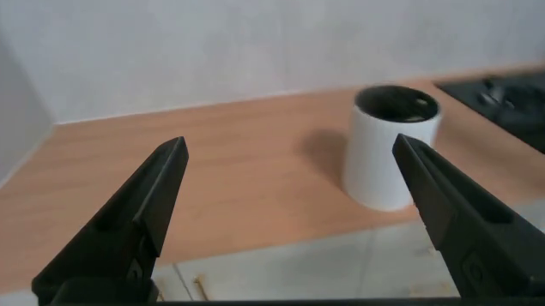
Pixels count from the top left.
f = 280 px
**Which is the more faraway one, the surface at (264, 31) or the surface at (469, 46)? Answer in a sentence.**
In this photo, of the surface at (264, 31) and the surface at (469, 46), the more distant one is the surface at (469, 46).

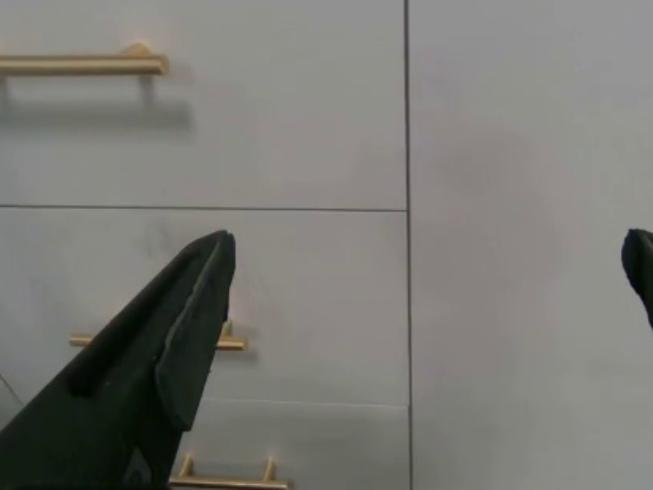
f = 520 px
**Which is the more faraway one, the surface at (354, 35) or the surface at (547, 465)? Answer in a sentence.**
In this photo, of the surface at (354, 35) and the surface at (547, 465), the more distant one is the surface at (547, 465).

